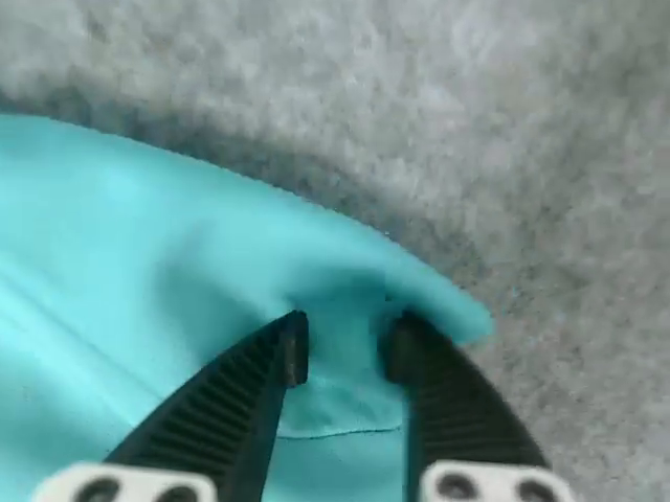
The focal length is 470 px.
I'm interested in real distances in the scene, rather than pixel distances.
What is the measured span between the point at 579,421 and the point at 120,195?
0.489 ft

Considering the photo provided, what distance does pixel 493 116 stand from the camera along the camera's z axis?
11.9 centimetres

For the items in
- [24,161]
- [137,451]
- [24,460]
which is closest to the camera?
[137,451]

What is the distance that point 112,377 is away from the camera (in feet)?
0.421

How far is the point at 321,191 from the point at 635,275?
0.093 metres

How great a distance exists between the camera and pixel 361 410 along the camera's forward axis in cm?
13.6

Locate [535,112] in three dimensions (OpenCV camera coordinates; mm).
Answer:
(51, -34, 120)

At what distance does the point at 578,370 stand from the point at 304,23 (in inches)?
4.93

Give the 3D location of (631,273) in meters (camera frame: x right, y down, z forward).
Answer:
(0.086, 0.007, 0.136)

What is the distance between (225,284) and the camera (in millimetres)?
123

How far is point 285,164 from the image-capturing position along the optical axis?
0.391 feet

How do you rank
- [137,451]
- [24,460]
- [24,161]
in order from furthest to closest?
[24,460], [24,161], [137,451]

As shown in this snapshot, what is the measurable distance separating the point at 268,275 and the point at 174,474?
5.7 centimetres

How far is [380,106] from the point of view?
0.116 meters

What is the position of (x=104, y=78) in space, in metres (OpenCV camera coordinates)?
(-0.052, -0.039, 0.110)

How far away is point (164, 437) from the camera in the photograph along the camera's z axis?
3.34 inches

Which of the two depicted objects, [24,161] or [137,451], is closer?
[137,451]

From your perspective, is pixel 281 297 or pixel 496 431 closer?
pixel 496 431

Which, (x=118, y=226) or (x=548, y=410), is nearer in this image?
(x=118, y=226)

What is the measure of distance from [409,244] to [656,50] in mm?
77

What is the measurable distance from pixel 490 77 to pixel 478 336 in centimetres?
7.0

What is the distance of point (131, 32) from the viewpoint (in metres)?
0.108

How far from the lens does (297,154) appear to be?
118mm
